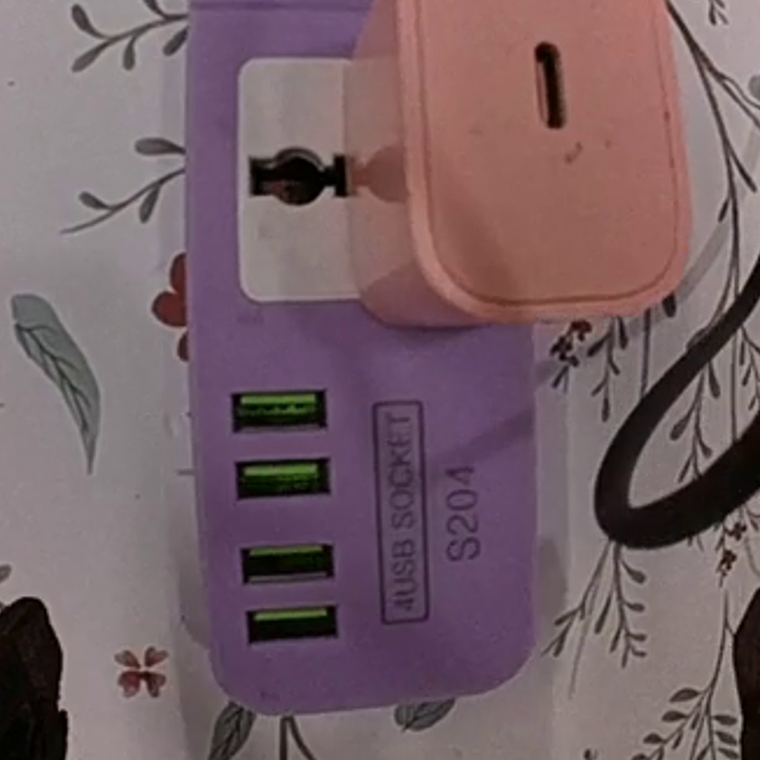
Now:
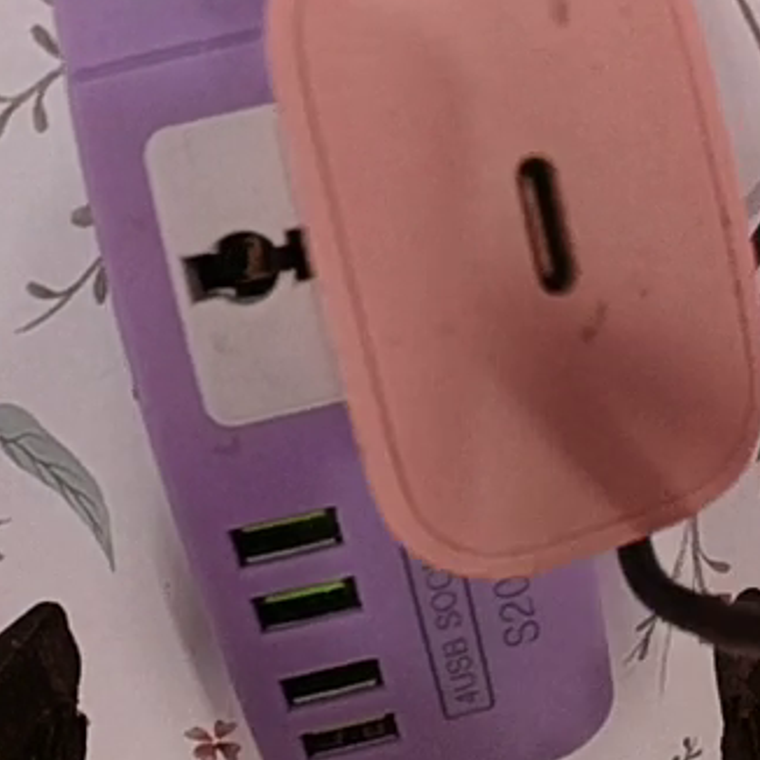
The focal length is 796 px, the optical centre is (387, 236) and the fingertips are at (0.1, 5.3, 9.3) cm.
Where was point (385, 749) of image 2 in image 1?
[322, 643]
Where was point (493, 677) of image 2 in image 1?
[431, 588]
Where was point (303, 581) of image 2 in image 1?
[284, 455]
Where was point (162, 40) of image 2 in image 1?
out of view
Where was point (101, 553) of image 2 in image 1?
[82, 453]
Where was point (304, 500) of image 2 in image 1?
[301, 379]
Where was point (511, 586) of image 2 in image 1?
[463, 497]
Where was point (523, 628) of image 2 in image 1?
[465, 543]
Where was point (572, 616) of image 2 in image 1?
[509, 544]
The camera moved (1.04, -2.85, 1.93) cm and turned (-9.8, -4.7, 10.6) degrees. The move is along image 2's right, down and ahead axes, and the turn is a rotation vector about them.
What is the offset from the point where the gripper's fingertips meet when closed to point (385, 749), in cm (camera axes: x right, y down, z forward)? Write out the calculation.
Same point in image 1: (322, 643)
Lens distortion: too large to triangulate
Depth ≈ 9.1 cm
Right of the camera ≈ 0.0 cm
Down from the camera ≈ 6.8 cm
Offset = (right, down, depth) − fingertips = (0.0, 6.8, 9.1) − (0.1, 5.3, 9.3) = (-0.1, 1.5, -0.2) cm
If I closed now, would that point be between the fingertips? maybe
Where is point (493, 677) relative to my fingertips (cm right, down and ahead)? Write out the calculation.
Same point in image 1: (431, 588)
Lens distortion: too large to triangulate
Depth ≈ 9.2 cm
Right of the camera ≈ 1.4 cm
Down from the camera ≈ 5.7 cm
Offset = (right, down, depth) − fingertips = (1.4, 5.7, 9.2) − (0.1, 5.3, 9.3) = (1.3, 0.4, -0.1) cm
If I closed now, would that point be between the fingertips? yes
